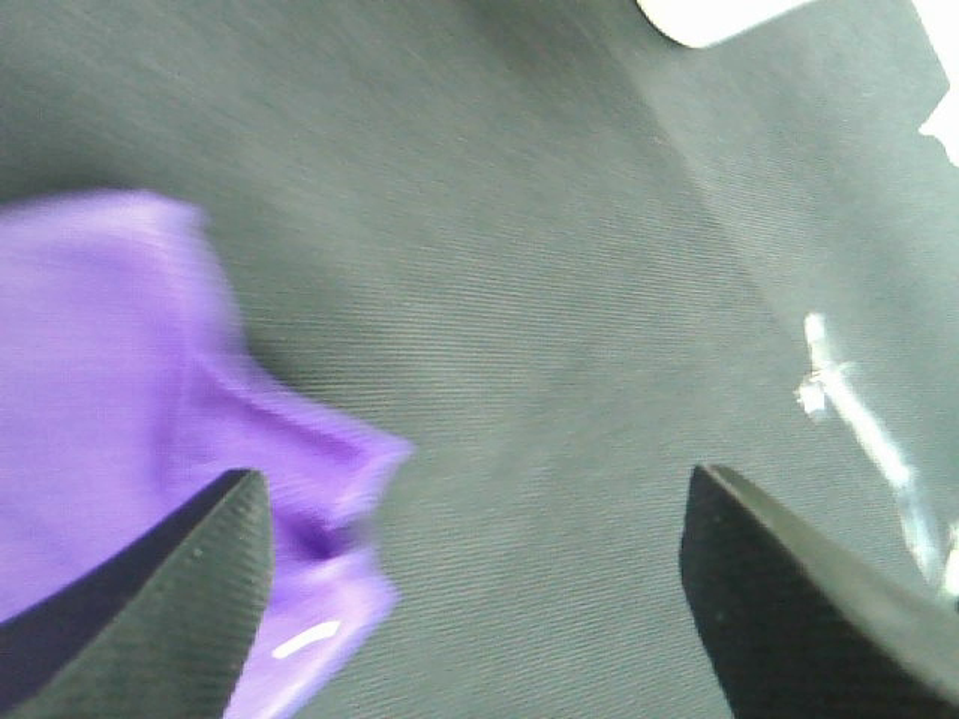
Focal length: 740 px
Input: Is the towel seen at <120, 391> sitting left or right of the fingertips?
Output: left
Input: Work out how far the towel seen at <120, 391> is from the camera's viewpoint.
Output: 9.1 in
